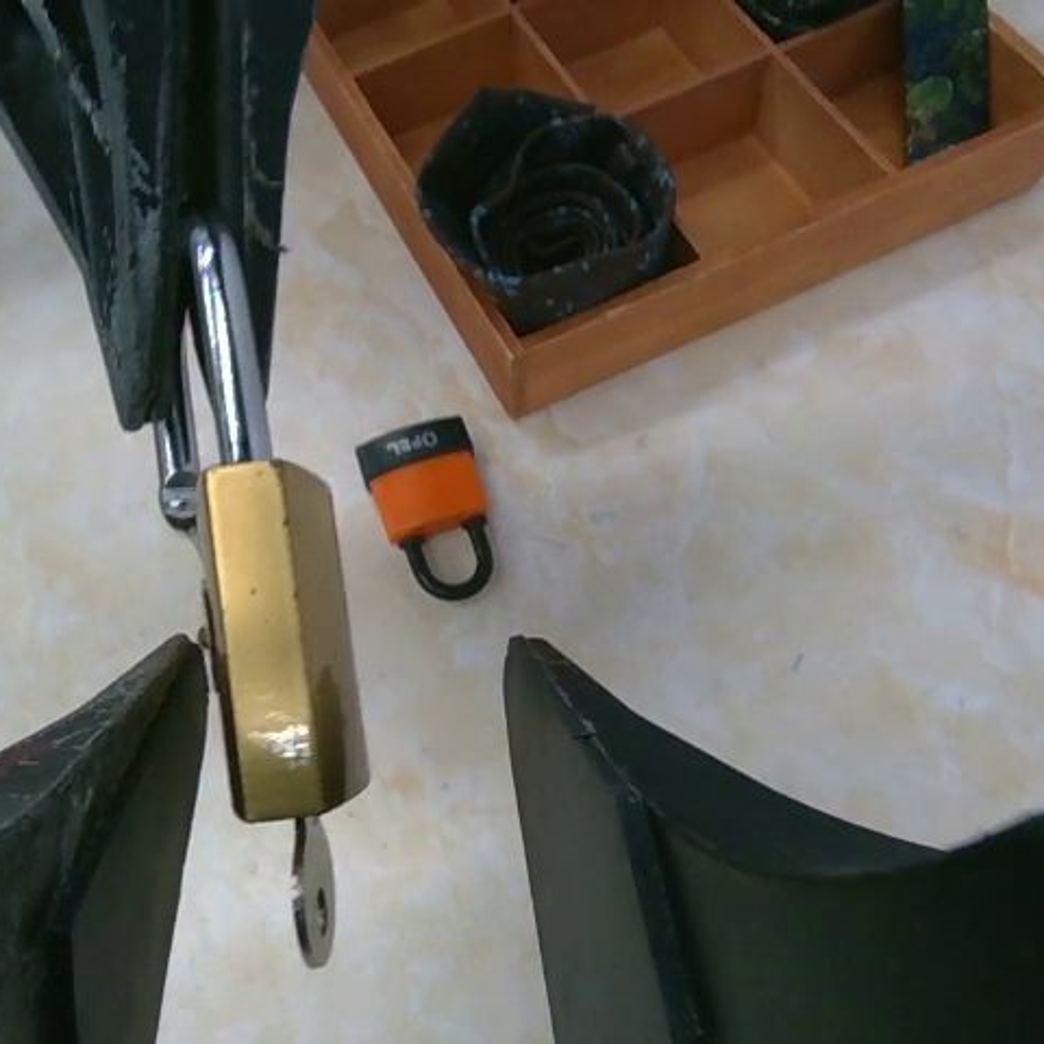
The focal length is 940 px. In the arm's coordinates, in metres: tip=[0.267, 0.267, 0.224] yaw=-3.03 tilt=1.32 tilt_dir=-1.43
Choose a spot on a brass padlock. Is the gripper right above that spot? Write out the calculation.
Brass padlock: at (255, 505)
Where the gripper would land: (362, 658)
Offset right in the picture ~ -0.007 m
Offset up in the picture ~ 0.002 m
Picture right, in the arm's axes = (cos(yaw), sin(yaw)) = (cos(-3.03), sin(-3.03)) = (-0.994, -0.111)
Picture up, in the arm's axes = (-sin(yaw), cos(yaw)) = (0.111, -0.994)
Move = offset right * picture right + offset up * picture up = -0.007 * (-0.994, -0.111) + 0.002 * (0.111, -0.994) = (0.007, -0.001) m
Goal = tip + move = (0.267, 0.267) + (0.007, -0.001) = (0.274, 0.266) m
Distance to move = sqrt(0.007**2 + (-0.001)**2) = 0.007 m
Lined up (within 0.02 m)? 0.007 < 0.02, so yes
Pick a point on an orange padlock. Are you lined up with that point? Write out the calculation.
Orange padlock: at (416, 462)
Where the gripper would land: (362, 658)
Offset right in the picture ~ 0.000 m
Offset up in the picture ~ 0.140 m
Picture right, in the arm's axes = (cos(yaw), sin(yaw)) = (cos(-3.03), sin(-3.03)) = (-0.994, -0.111)
Picture up, in the arm's axes = (-sin(yaw), cos(yaw)) = (0.111, -0.994)
Move = offset right * picture right + offset up * picture up = 0.000 * (-0.994, -0.111) + 0.140 * (0.111, -0.994) = (0.016, -0.139) m
Goal = tip + move = (0.267, 0.267) + (0.016, -0.139) = (0.283, 0.128) m
Distance to move = sqrt(0.016**2 + (-0.139)**2) = 0.140 m
Lined up (within 0.02 m)? 0.140 >= 0.02, so no
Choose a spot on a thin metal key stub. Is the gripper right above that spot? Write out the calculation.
Thin metal key stub: at (314, 868)
Where the gripper would land: (362, 658)
Offset right in the picture ~ -0.004 m
Offset up in the picture ~ -0.033 m
Picture right, in the arm's axes = (cos(yaw), sin(yaw)) = (cos(-3.03), sin(-3.03)) = (-0.994, -0.111)
Picture up, in the arm's axes = (-sin(yaw), cos(yaw)) = (0.111, -0.994)
Move = offset right * picture right + offset up * picture up = -0.004 * (-0.994, -0.111) + (-0.033) * (0.111, -0.994) = (0.000, 0.033) m
Goal = tip + move = (0.267, 0.267) + (0.000, 0.033) = (0.267, 0.300) m
Distance to move = sqrt(0.000**2 + 0.033**2) = 0.033 m
Lined up (within 0.02 m)? 0.033 >= 0.02, so no
